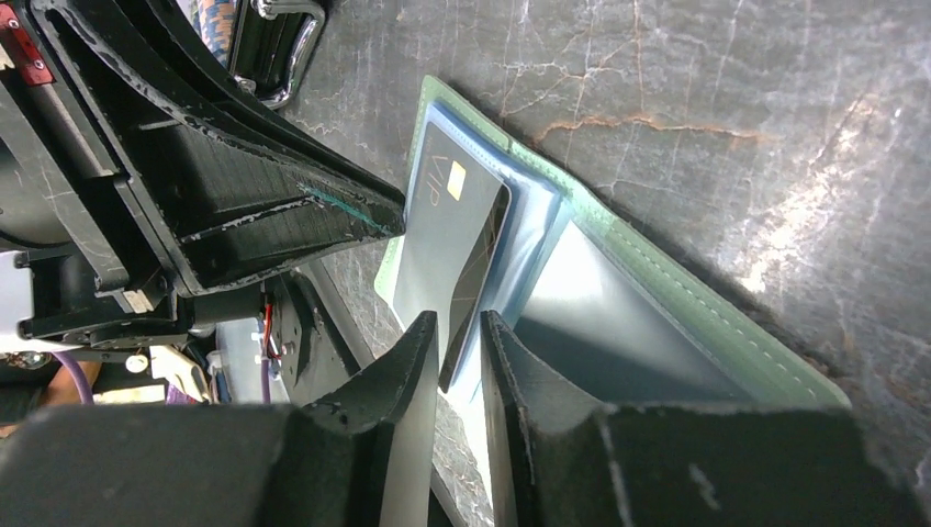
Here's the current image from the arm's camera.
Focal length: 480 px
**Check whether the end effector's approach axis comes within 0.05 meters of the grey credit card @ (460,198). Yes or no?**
yes

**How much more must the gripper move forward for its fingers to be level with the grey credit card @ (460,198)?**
roughly 1.3 inches

